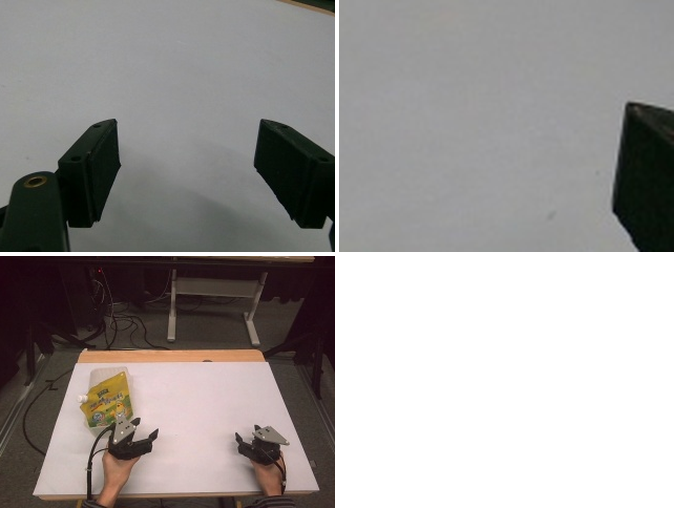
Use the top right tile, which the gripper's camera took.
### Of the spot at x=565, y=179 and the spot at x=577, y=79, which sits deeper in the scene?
spot at x=577, y=79

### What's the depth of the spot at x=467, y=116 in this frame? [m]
0.261

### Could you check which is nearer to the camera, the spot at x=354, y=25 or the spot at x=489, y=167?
spot at x=489, y=167

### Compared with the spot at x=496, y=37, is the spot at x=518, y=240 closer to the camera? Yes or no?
yes

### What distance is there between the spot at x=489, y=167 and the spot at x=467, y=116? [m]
0.034

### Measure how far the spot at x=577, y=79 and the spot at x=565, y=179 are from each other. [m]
0.075

